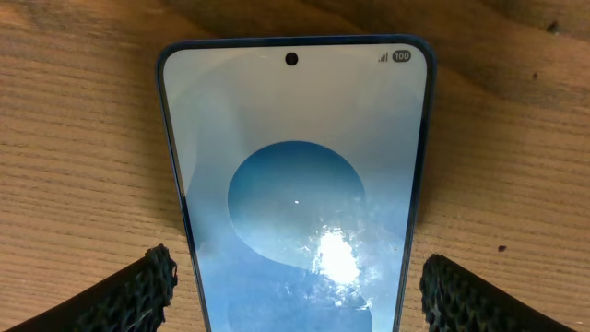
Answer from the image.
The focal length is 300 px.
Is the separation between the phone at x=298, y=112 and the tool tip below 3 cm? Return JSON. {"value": false}
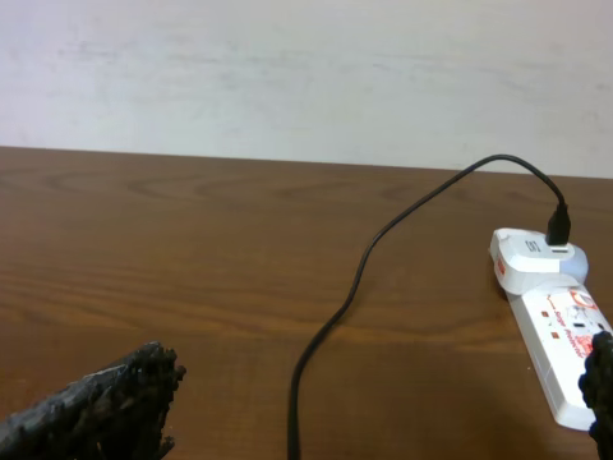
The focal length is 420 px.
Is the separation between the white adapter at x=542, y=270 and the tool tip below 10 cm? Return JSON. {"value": false}
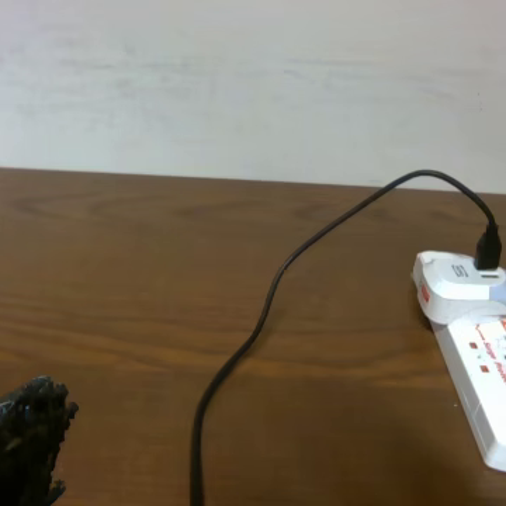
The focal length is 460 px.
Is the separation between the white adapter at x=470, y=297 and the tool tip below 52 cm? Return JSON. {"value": true}
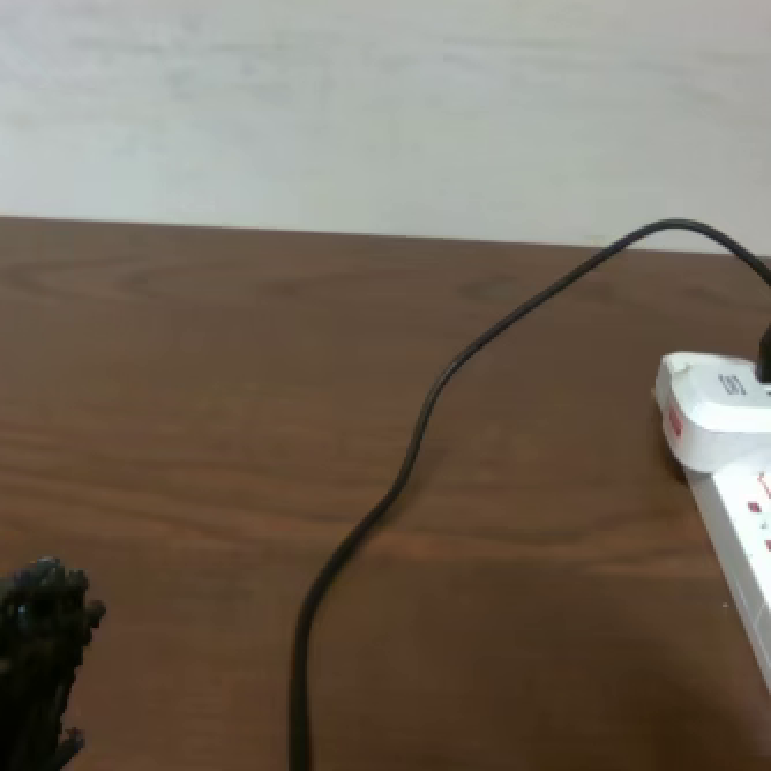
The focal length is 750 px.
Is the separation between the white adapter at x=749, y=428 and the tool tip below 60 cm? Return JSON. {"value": true}
